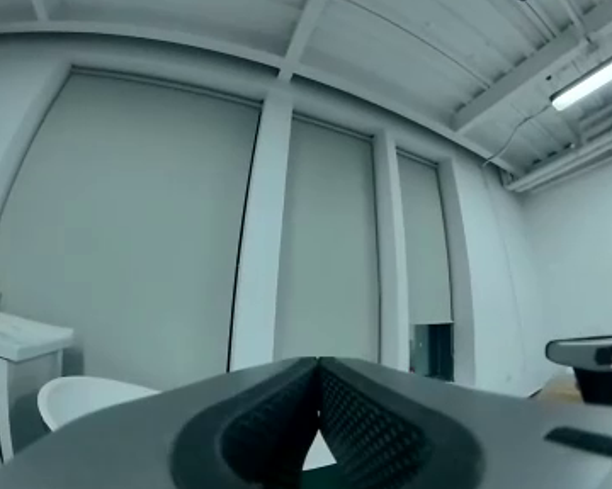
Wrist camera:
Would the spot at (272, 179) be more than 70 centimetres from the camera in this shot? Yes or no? yes
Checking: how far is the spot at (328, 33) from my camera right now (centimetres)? Looks like 147.6 centimetres.
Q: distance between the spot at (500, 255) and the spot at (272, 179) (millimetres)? Looks like 2322 millimetres.
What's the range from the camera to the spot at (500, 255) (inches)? About 87.1 inches from the camera.
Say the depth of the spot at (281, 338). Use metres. Somewhere near 1.476 metres.
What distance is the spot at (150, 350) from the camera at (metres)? 1.204 metres.
